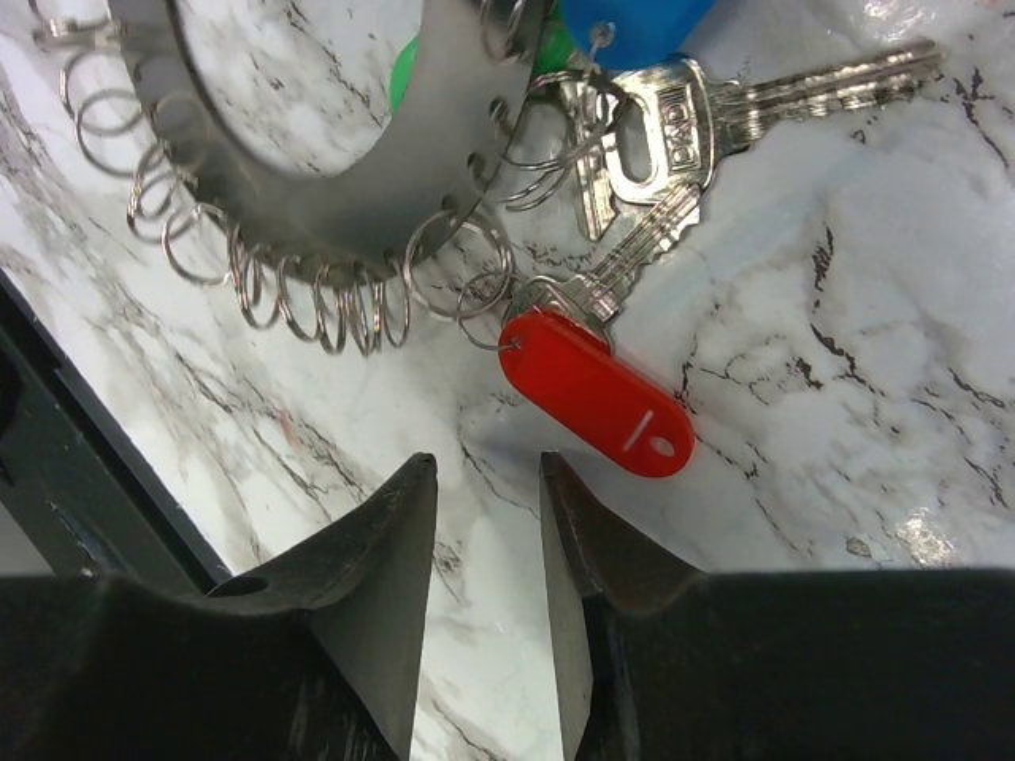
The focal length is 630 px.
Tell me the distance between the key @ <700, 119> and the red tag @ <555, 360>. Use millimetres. 54 mm
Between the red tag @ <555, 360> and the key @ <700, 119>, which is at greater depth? the red tag
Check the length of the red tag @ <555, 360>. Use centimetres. 4.9 cm
